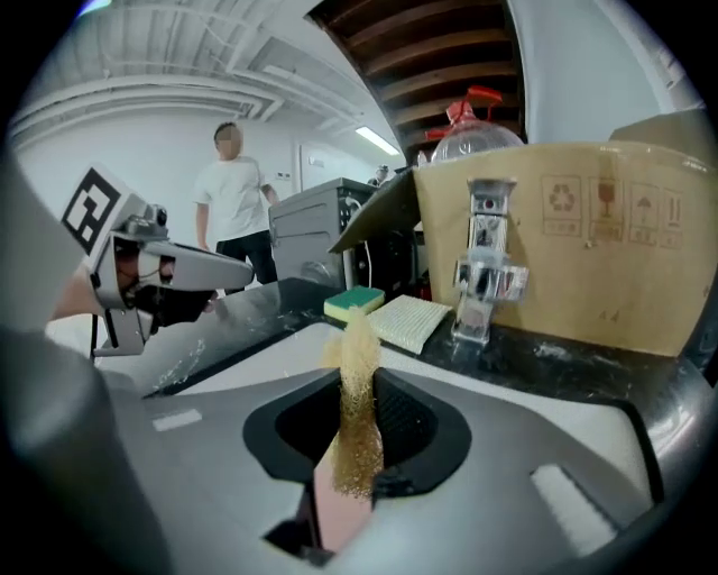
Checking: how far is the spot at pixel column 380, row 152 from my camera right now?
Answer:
297.3 cm
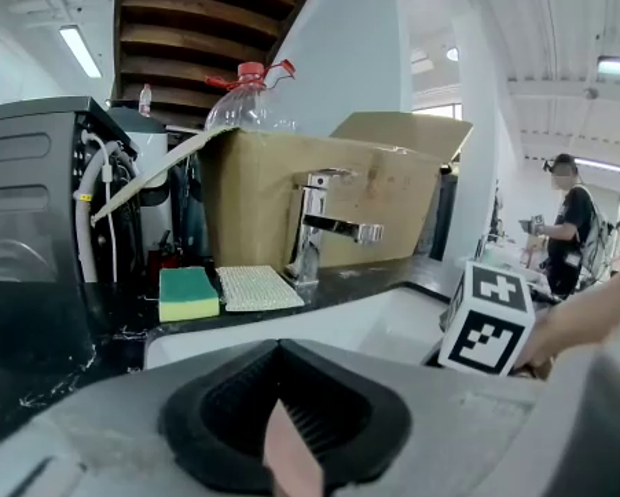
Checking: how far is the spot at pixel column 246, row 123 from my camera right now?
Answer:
37.3 cm
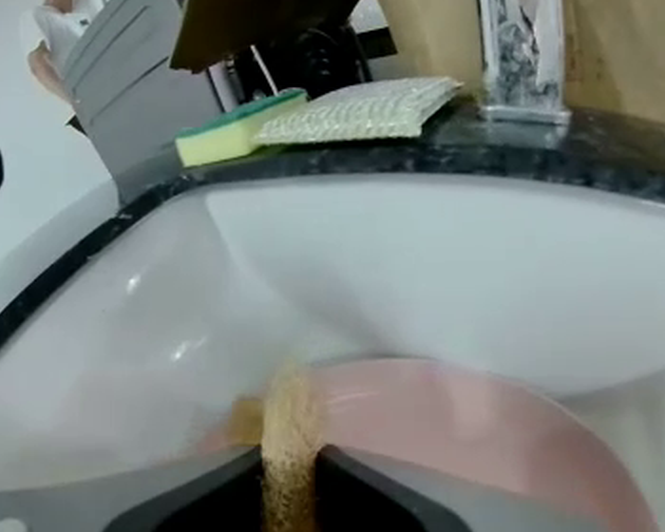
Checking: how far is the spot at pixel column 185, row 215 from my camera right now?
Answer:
19.9 cm
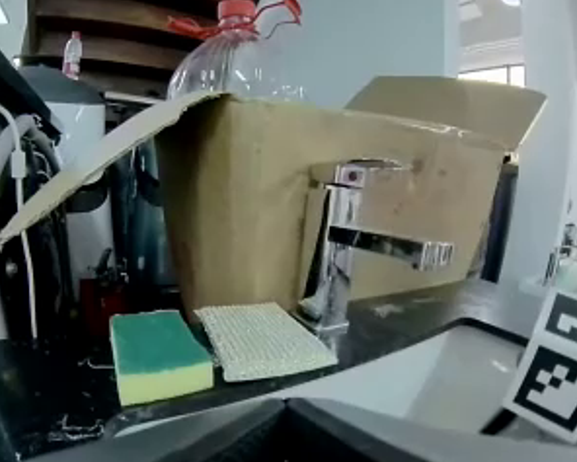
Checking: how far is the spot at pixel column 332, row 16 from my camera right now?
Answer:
111.8 cm
